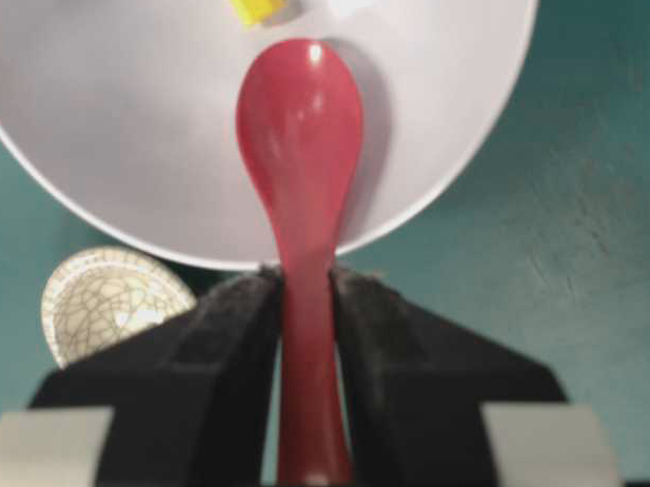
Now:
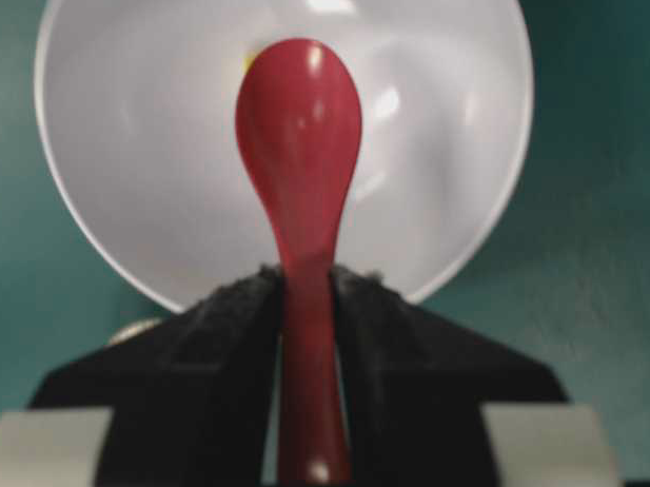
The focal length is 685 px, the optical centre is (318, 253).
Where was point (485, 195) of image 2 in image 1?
[480, 98]
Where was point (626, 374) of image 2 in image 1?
[626, 312]
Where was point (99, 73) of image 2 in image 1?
out of view
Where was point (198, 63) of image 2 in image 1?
out of view
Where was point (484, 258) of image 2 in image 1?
[474, 181]
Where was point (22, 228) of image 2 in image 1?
out of view
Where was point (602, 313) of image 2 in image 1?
[603, 244]
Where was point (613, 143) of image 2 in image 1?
[627, 49]
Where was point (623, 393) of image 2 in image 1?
[621, 333]
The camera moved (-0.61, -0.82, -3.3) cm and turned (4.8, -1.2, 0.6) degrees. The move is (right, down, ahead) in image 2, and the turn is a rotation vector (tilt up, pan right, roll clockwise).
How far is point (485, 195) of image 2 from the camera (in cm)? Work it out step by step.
Same point in image 1: (480, 98)
Lens distortion: small
Corrected for the turn = (480, 98) rotated by (-4.8, 1.2, -0.6) degrees = (491, 155)
Disparity in y = 155 − 195 = -40 px
Pixels from centre = 155 − 253 = -98 px
Depth = (focal length × move down − pixels from centre × move ahead) / disparity = (685 × (-0.82) − (-98) × (-3.3)) / (-40) = (-561.7 − 323.4) / (-40) = -885.1 / (-40) = 22.1 cm
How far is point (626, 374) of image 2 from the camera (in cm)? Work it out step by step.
Same point in image 1: (626, 312)
Lens distortion: small
Corrected for the turn = (626, 312) rotated by (-4.8, 1.2, -0.6) degrees = (648, 368)
Disparity in x = 648 − 626 = 22 px
Pixels from centre = 648 − 318 = 330 px
Depth = (focal length × move right − pixels from centre × move ahead) / disparity = (685 × (-0.61) − 330 × (-3.3)) / 22 = (-417.85 − (-1089)) / 22 = 671.15 / 22 = 30.5 cm
